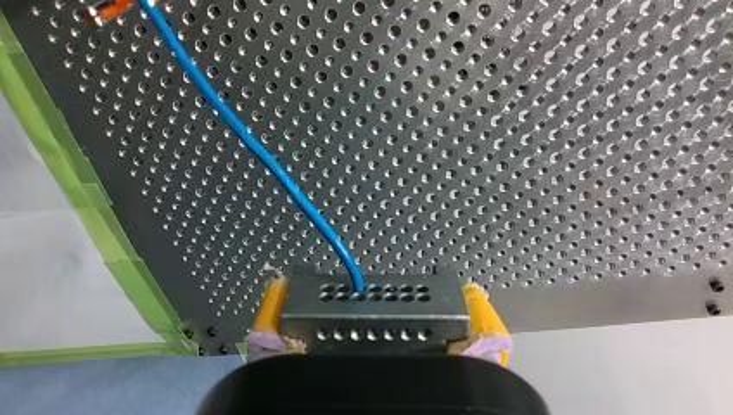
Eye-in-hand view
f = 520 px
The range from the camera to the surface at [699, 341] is 52.9 centimetres.
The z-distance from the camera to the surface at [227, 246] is 50.2 centimetres.
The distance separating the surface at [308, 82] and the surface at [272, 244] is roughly 17.0 centimetres.
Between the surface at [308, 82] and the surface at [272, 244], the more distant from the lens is the surface at [272, 244].
